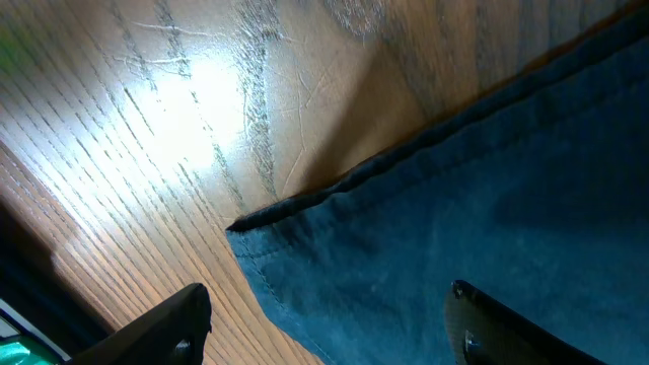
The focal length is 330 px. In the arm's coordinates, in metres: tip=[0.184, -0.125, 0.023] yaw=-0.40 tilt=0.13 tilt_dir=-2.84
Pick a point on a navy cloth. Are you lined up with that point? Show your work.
Navy cloth: pixel (501, 204)
Spot straight below the gripper: (334, 225)
Offset right in the image ~ 0.058 m
Offset up in the image ~ 0.015 m
Image right, in the arm's axes = (cos(yaw), sin(yaw)) = (cos(-0.40), sin(-0.40)) = (0.921, -0.389)
Image up, in the arm's axes = (-sin(yaw), cos(yaw)) = (0.389, 0.921)
Move = offset right * image right + offset up * image up = 0.058 * (0.921, -0.389) + 0.015 * (0.389, 0.921) = (0.059, -0.009) m
New position = tip + move = (0.184, -0.125) + (0.059, -0.009) = (0.243, -0.134) m
Distance to move = sqrt(0.059**2 + (-0.009)**2) = 0.060 m
Lined up (within 0.02 m)? 0.060 >= 0.02, so no
